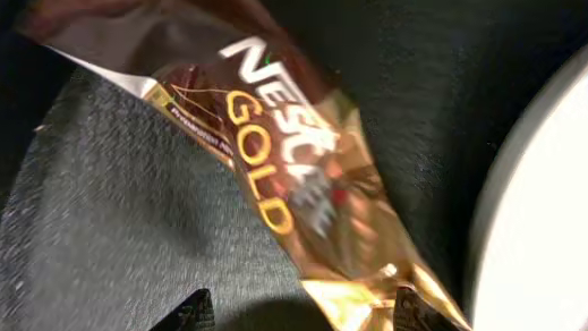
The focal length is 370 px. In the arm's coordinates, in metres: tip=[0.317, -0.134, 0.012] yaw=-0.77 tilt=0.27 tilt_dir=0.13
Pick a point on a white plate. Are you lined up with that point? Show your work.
White plate: at (556, 234)
Going straight down, the gripper lands at: (293, 273)
Error right in the picture ≈ 0.091 m
Error up in the picture ≈ 0.007 m
Picture right, in the arm's axes = (cos(yaw), sin(yaw)) = (cos(-0.77), sin(-0.77)) = (0.718, -0.696)
Picture up, in the arm's axes = (-sin(yaw), cos(yaw)) = (0.696, 0.718)
Move = error right × picture right + error up × picture up = 0.091 × (0.718, -0.696) + 0.007 × (0.696, 0.718) = (0.070, -0.058) m
Target = tip + move = (0.317, -0.134) + (0.070, -0.058) = (0.387, -0.192) m
Distance to move = √(0.070² + (-0.058)²) = 0.091 m
Lined up (within 0.02 m)? 0.091 ≥ 0.02, so no
